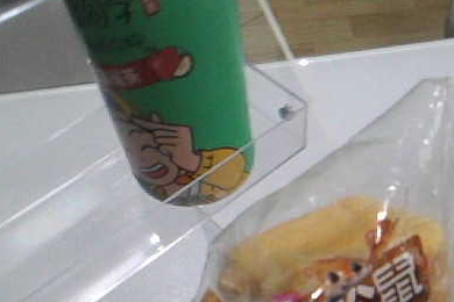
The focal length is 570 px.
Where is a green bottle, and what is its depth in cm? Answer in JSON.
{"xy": [160, 30], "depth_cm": 20.5}
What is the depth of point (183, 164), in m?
0.260
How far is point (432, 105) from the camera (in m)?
0.170
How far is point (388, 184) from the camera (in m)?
0.153
